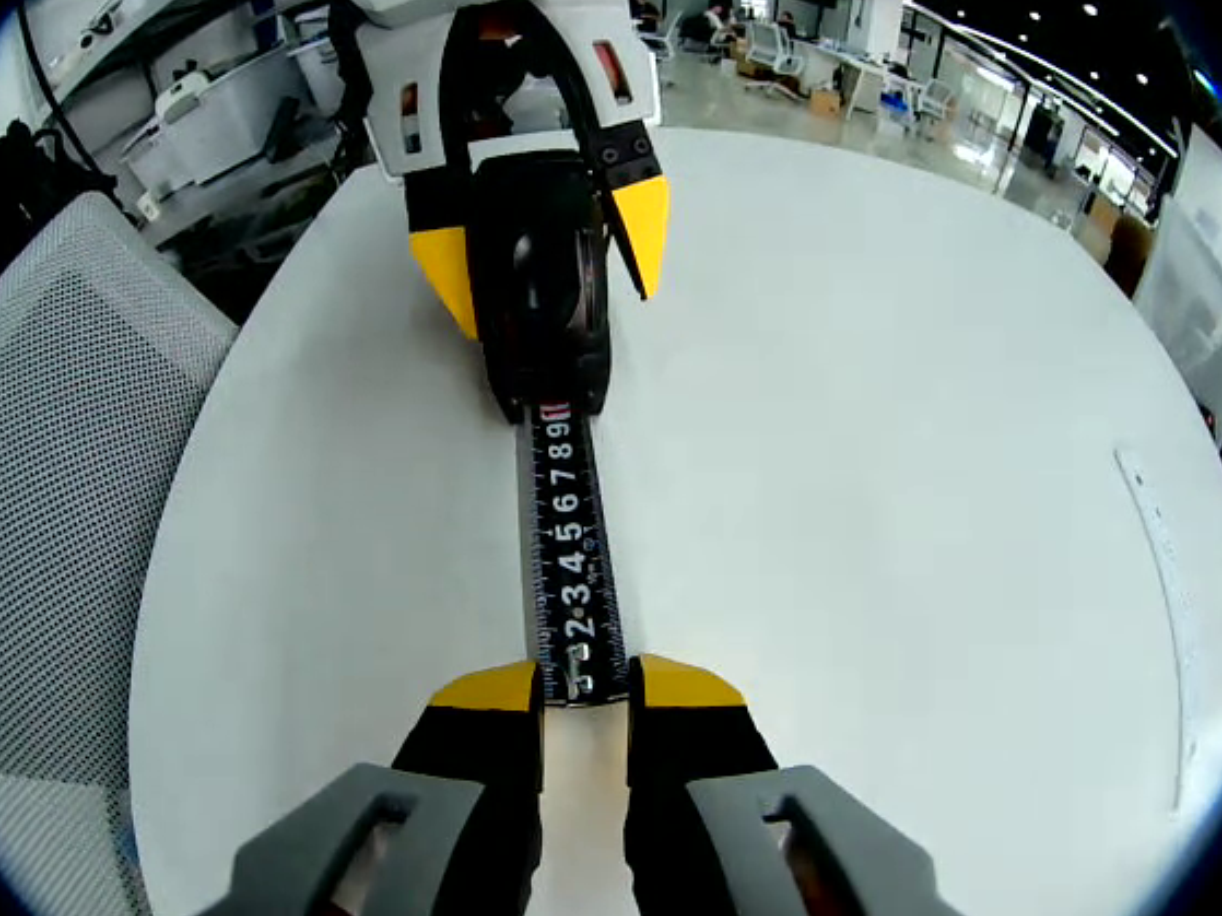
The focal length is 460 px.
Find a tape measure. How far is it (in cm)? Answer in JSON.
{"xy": [580, 652], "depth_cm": 11.0}
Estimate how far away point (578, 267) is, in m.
0.148
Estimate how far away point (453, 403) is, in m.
0.186
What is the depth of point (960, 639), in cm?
11.6
